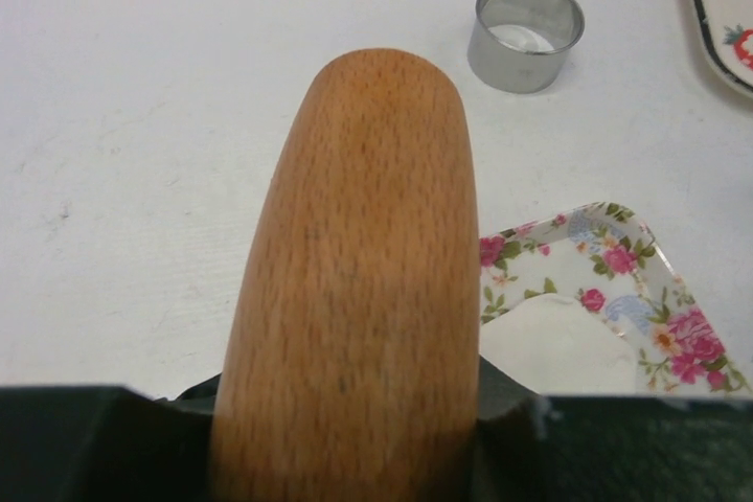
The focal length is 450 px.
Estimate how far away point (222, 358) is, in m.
0.22
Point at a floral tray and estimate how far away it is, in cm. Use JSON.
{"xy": [584, 255], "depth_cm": 25.8}
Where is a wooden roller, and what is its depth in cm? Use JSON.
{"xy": [346, 402], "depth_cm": 4.9}
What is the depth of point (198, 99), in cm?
28.7
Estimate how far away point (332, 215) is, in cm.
6.0
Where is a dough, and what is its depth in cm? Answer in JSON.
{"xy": [552, 347], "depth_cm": 23.1}
